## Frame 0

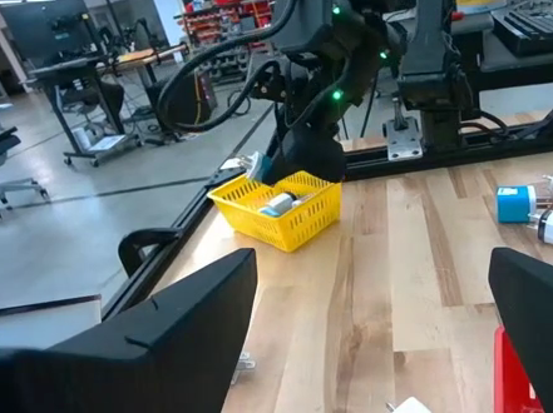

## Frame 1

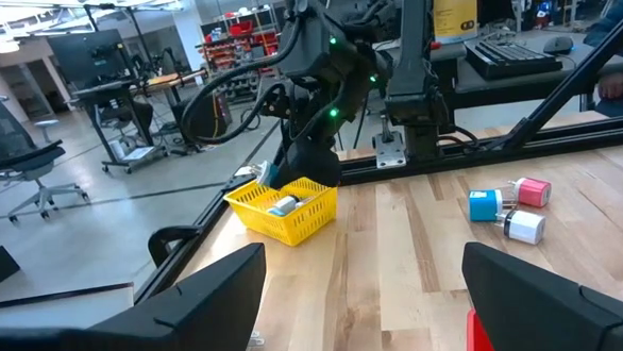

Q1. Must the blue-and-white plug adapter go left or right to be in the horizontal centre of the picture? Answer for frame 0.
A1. Left.

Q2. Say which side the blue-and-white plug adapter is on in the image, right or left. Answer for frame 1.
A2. Right.

